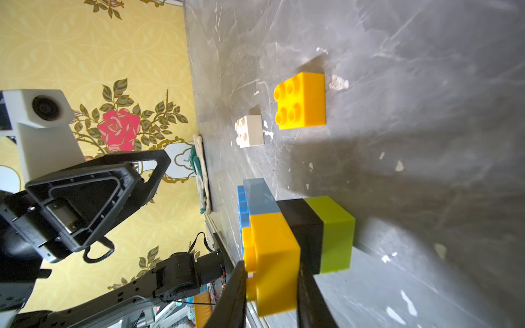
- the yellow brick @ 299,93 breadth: 34mm
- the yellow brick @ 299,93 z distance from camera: 120mm
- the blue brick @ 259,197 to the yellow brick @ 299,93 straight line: 68mm
